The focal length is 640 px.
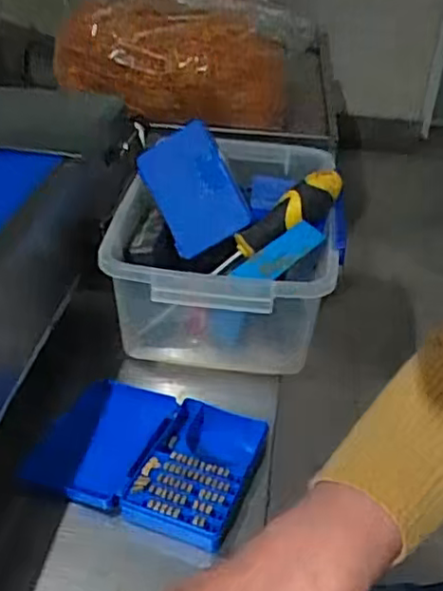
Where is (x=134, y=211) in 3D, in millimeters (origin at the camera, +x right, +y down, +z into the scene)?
(-72, -69, 543)

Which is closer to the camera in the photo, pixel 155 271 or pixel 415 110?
pixel 155 271

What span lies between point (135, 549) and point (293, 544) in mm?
158

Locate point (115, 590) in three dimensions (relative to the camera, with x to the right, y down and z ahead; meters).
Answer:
(-0.062, 0.173, 0.370)

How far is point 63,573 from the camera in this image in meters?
0.380

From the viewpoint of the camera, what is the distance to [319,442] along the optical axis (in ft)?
4.543

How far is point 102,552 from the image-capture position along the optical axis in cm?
39.3

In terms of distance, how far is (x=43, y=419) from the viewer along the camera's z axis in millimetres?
589

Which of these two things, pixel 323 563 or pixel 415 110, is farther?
pixel 415 110

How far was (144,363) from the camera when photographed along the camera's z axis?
531 millimetres

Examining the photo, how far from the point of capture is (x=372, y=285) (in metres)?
1.811

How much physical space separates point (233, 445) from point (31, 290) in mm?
193

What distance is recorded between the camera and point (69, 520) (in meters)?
0.410

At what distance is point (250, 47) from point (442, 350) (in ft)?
3.258

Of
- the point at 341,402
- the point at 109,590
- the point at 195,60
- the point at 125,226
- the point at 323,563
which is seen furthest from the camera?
the point at 341,402

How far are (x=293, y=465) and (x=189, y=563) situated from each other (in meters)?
0.999

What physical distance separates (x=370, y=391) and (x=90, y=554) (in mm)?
1137

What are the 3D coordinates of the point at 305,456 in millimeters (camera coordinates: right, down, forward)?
(183, 347, 1366)

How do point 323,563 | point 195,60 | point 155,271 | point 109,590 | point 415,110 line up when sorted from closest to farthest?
point 323,563, point 109,590, point 155,271, point 195,60, point 415,110

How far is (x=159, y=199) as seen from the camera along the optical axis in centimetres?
56.6

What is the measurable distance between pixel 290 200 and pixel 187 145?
9.9cm

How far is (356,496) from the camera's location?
11.15 inches
